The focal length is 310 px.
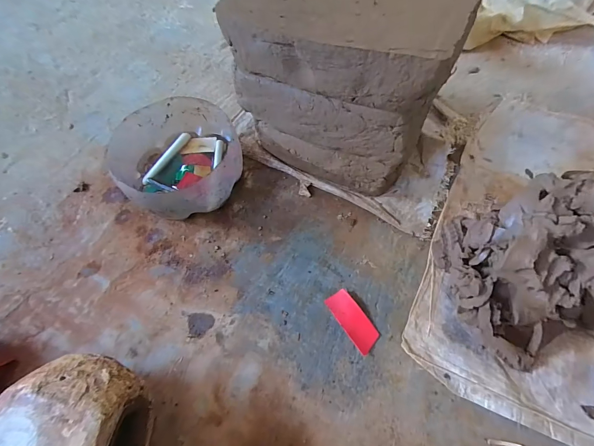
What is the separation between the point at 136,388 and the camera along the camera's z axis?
1.425ft

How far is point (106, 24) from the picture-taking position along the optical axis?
93.5 centimetres

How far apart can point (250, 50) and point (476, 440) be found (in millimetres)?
651

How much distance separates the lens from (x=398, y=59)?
0.351 metres

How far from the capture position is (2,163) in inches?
27.07

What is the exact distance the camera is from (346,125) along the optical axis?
48.0 cm

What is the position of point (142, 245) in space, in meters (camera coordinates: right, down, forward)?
(-0.311, 0.045, 0.626)

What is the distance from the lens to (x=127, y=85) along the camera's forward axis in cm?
81.7

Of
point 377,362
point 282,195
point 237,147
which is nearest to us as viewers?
point 377,362

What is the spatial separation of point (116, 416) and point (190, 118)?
1.803ft

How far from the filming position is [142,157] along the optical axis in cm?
66.1

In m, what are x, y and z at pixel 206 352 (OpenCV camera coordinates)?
(-0.152, 0.220, 0.527)

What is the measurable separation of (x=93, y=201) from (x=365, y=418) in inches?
26.11

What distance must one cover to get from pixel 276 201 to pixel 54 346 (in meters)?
0.473

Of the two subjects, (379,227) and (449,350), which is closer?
(449,350)

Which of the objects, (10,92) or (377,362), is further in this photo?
(10,92)

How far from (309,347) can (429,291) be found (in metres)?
0.236

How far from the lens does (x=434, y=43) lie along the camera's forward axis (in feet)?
1.143

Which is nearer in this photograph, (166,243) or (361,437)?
(361,437)

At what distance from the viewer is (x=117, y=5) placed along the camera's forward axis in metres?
0.996

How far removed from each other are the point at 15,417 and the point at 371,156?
1.988ft

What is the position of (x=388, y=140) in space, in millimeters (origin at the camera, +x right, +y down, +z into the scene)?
(140, -127, 479)

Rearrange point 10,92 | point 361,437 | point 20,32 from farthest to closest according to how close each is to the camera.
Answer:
point 20,32 → point 10,92 → point 361,437
